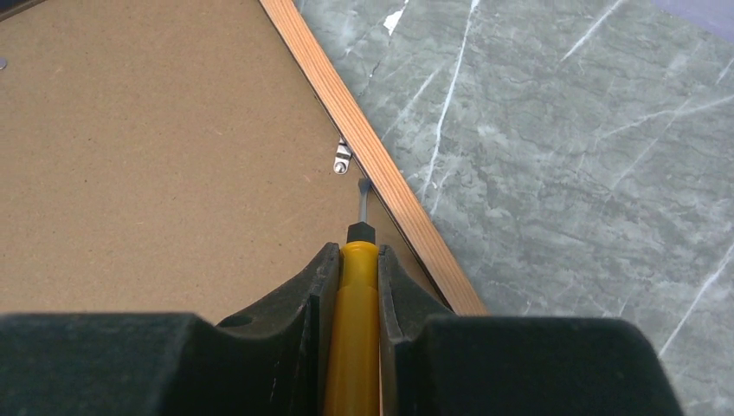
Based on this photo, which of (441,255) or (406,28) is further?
(406,28)

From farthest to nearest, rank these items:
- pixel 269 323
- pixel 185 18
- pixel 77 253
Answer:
pixel 185 18, pixel 77 253, pixel 269 323

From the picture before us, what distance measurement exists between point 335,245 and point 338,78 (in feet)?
0.322

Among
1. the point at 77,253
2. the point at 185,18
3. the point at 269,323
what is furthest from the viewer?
the point at 185,18

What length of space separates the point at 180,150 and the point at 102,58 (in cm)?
7.1

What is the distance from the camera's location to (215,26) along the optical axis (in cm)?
21.8

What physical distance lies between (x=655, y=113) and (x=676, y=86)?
0.024 metres

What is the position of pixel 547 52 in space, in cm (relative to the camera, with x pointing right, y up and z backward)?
(10.7, 9.4, -22.9)

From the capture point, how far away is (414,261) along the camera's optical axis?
0.204 metres

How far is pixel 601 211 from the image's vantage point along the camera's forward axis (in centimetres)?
21.8

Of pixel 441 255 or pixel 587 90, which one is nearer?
pixel 441 255

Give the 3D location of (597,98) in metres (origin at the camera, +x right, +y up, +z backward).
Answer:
(0.136, 0.066, -0.227)

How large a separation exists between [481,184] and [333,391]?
15.3 centimetres

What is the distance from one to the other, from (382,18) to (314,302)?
194 millimetres

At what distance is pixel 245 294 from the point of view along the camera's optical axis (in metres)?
0.197

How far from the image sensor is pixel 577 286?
0.693 ft

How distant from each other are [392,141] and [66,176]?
0.178 meters

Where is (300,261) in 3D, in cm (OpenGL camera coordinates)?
(-3.9, -2.9, -20.2)

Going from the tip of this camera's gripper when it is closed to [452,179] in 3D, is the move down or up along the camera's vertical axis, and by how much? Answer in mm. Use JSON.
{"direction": "up", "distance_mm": 34}

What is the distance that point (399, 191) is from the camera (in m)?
0.201

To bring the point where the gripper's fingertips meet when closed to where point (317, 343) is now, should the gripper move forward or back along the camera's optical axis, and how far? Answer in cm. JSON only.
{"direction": "back", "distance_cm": 6.9}

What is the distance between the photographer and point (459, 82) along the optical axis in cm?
22.3

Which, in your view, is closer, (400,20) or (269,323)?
(269,323)

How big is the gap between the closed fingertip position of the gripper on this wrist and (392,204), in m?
0.057

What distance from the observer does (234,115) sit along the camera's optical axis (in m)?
0.211

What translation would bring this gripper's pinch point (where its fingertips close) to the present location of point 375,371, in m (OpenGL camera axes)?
(0.006, -0.026, 0.048)

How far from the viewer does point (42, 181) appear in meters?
0.199
